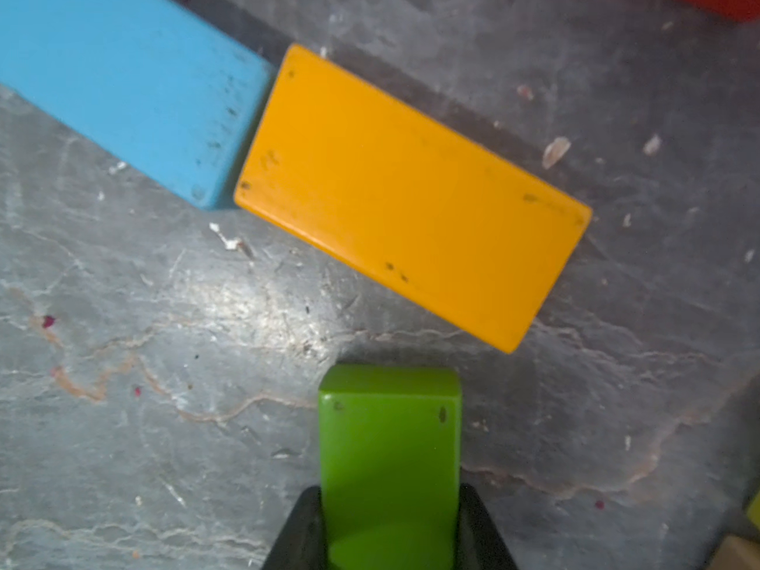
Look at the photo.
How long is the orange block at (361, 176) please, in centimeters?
My estimate is 6.0 cm.
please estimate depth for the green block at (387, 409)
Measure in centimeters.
Close to 8.0 cm.
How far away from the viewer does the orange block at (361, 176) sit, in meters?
Approximately 0.072 m.
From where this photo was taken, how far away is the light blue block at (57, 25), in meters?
0.072 m.
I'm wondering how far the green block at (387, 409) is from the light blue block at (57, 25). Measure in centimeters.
Looks like 9.2 cm.
